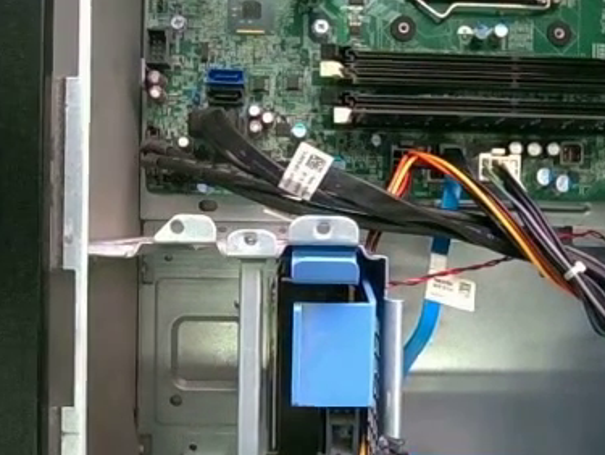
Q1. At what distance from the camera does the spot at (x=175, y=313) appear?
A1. 12 in.

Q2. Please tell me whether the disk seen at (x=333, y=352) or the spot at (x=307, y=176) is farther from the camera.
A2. The spot at (x=307, y=176).

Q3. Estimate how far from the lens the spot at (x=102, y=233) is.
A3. 9 in.

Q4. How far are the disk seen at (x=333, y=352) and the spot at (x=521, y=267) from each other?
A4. 8 in.

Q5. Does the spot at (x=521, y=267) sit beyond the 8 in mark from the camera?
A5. Yes.

